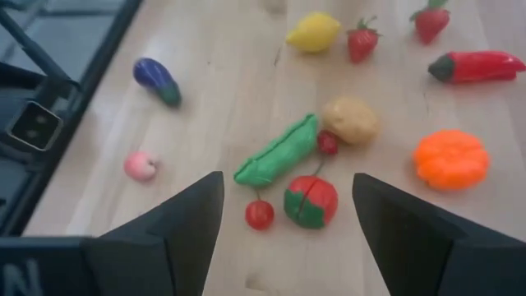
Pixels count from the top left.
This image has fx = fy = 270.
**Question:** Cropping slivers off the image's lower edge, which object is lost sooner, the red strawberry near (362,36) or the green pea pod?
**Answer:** the green pea pod

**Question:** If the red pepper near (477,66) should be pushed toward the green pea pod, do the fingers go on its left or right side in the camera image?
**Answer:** right

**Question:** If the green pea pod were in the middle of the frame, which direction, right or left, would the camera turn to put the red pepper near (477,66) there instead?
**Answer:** right

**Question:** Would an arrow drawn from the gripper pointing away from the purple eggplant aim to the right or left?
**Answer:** right

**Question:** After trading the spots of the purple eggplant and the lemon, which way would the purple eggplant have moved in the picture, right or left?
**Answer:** right

